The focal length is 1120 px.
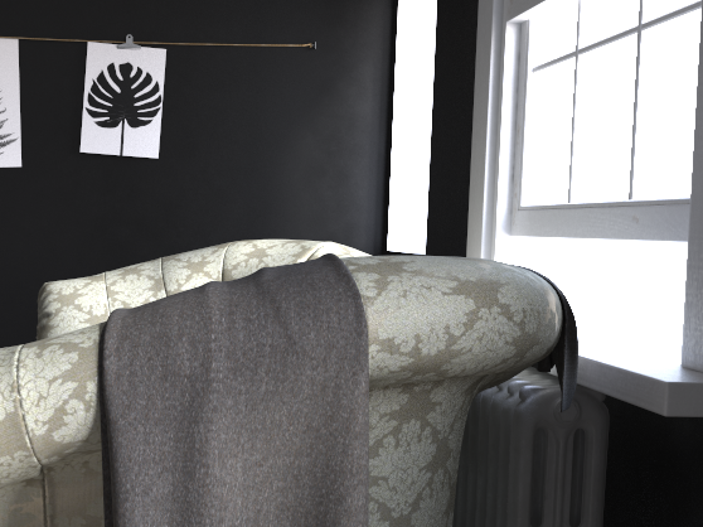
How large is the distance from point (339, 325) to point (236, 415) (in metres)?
0.20

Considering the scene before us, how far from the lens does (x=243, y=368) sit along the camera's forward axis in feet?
5.38

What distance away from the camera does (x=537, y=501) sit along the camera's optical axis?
282 cm

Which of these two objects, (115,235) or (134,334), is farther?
(115,235)

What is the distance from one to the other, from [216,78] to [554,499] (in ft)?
12.2

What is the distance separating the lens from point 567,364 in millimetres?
2210

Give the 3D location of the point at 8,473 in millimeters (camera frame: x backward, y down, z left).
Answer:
(-1627, 309, 506)

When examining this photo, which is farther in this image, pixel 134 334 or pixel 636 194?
pixel 636 194

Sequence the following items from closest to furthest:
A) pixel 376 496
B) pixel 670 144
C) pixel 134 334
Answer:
pixel 134 334
pixel 376 496
pixel 670 144

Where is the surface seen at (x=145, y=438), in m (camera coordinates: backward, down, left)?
(-1.59, 0.25, 0.30)

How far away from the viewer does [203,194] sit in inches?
232

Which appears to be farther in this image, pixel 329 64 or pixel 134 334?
pixel 329 64

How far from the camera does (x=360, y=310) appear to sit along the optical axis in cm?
169

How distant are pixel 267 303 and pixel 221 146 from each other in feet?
14.2

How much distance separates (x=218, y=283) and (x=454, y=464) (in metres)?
0.68

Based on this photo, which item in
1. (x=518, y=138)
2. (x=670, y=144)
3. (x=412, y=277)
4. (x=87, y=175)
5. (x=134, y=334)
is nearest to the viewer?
(x=134, y=334)

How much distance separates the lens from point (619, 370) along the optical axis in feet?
7.73

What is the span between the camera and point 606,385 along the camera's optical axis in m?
2.41

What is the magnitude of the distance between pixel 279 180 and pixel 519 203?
242cm

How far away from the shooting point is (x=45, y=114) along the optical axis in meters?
5.74

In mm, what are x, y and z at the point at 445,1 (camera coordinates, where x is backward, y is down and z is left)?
(-5014, -1163, -417)

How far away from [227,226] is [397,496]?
13.4ft

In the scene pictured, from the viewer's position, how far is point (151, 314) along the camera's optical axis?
1.66 m
